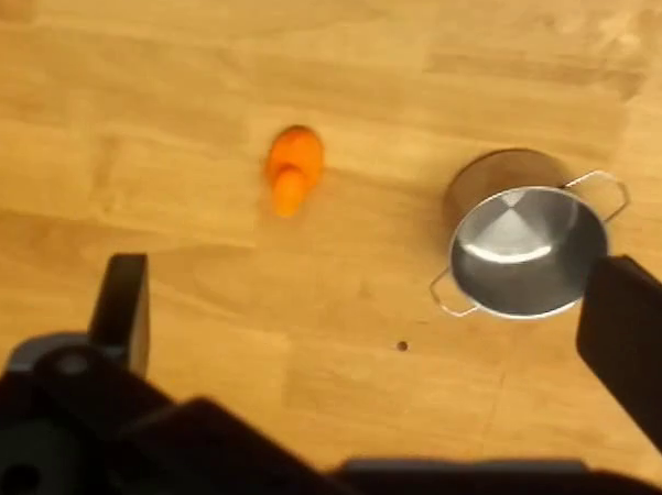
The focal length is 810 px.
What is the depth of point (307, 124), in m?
0.56
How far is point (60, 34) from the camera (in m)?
0.56
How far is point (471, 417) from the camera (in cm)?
64.0
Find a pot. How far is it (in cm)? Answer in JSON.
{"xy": [531, 241], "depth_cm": 54.4}
